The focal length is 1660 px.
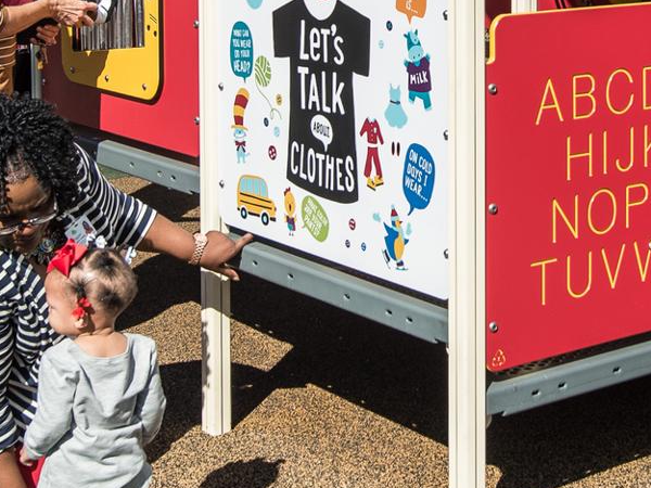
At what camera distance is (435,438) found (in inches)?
195

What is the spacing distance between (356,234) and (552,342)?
591 millimetres

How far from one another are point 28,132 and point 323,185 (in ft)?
2.56

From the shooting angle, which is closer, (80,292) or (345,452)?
(80,292)

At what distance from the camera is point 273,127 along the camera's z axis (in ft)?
15.2

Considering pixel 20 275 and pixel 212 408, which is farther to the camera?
pixel 212 408

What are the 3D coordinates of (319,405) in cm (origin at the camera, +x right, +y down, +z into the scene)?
(-1, 50, 531)

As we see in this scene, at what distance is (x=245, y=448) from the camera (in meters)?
4.95

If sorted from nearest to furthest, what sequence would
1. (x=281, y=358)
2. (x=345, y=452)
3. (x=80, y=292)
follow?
(x=80, y=292) → (x=345, y=452) → (x=281, y=358)

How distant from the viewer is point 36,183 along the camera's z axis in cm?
400

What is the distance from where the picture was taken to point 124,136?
601cm

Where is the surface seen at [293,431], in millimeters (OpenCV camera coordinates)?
(-88, 557, 5080)

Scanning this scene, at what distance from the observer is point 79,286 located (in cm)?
364

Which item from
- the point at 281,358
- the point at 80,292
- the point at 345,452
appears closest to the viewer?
the point at 80,292

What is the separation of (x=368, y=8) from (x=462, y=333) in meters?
0.85

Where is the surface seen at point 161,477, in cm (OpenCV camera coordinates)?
(-44, 64, 475)

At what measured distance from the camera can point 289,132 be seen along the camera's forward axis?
15.0 ft

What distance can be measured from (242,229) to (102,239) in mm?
530

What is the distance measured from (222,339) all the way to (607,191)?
1.42 m

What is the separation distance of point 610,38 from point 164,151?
2.38 metres

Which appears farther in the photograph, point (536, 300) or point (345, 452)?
point (345, 452)

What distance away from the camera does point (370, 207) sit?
4200 millimetres

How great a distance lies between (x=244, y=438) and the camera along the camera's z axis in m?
5.03
